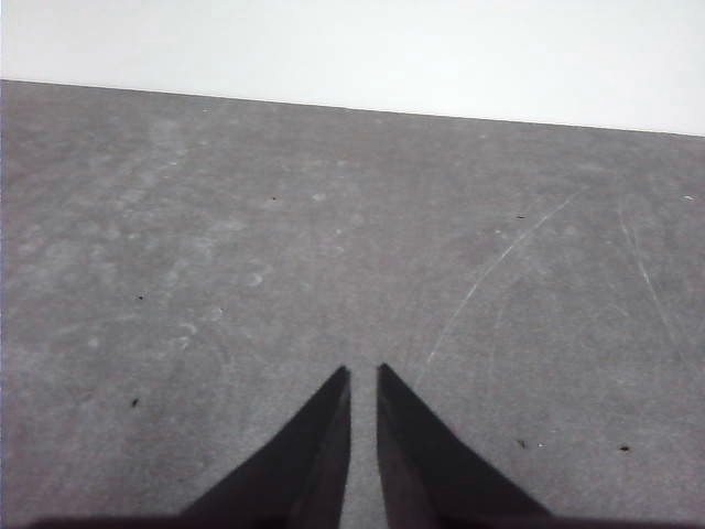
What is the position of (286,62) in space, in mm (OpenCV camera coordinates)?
(-98, -266, 659)

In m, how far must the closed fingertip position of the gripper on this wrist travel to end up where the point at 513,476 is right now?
0.152

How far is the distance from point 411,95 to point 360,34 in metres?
0.102

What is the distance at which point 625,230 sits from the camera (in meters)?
0.454

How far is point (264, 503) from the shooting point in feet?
0.227

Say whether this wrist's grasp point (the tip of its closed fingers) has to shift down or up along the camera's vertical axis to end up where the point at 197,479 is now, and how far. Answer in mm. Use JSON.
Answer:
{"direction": "down", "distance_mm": 67}

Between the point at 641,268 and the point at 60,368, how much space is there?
413 millimetres

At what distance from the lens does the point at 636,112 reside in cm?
68.0

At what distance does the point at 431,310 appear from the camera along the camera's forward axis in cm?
33.6

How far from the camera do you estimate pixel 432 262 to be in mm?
386

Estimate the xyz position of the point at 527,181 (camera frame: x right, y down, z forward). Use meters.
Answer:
(0.177, -0.087, 0.532)

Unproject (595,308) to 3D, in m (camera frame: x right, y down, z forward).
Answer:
(0.166, 0.032, 0.353)

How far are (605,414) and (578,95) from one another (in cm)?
52.8

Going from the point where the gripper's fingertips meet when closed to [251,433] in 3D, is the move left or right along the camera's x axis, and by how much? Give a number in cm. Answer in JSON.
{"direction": "left", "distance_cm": 5.5}

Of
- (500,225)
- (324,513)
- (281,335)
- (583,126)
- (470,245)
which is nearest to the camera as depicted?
(324,513)

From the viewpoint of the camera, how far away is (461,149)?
1.957 feet

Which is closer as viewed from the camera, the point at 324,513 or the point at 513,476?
the point at 324,513

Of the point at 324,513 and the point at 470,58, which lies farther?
the point at 470,58

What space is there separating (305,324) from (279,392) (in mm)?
57

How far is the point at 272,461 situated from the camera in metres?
0.080

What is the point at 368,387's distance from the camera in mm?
275

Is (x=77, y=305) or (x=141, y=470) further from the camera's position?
(x=77, y=305)

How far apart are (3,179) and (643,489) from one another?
0.529 meters

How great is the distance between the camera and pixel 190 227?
1.311ft

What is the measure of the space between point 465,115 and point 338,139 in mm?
206

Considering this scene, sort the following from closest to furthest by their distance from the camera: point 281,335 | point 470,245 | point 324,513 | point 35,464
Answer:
1. point 324,513
2. point 35,464
3. point 281,335
4. point 470,245

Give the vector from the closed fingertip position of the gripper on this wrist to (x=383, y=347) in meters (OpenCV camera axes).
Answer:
(0.013, 0.022, 0.179)
